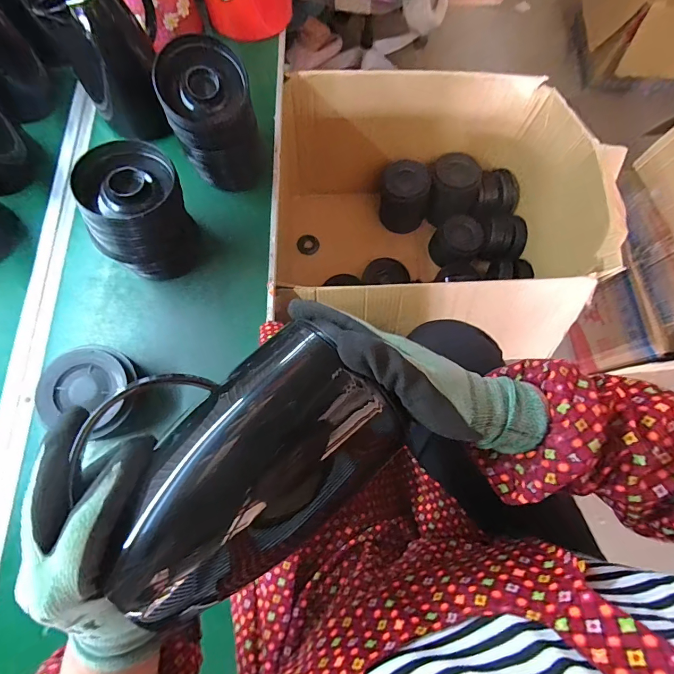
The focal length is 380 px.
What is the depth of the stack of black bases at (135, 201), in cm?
53.7
